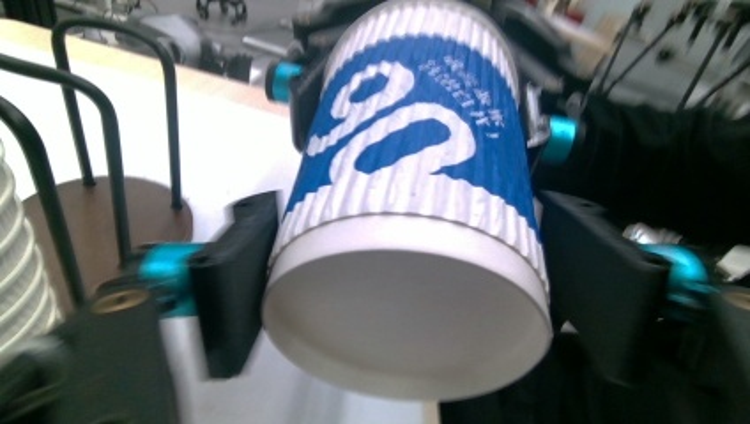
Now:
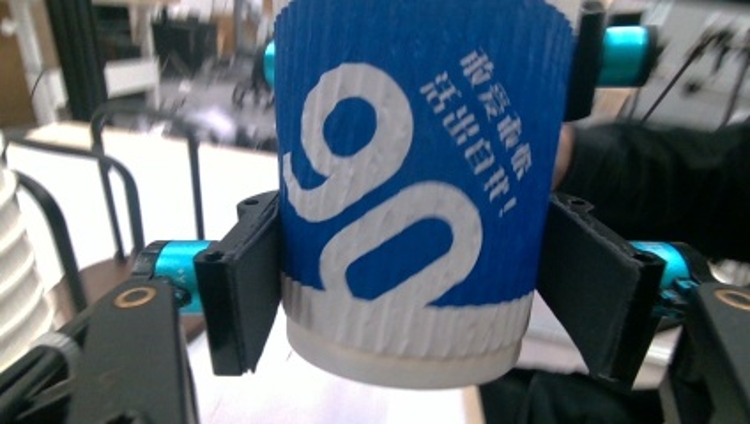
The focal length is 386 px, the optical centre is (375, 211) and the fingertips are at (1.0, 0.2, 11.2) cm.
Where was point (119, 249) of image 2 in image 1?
[87, 175]
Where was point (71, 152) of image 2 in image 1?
[41, 75]
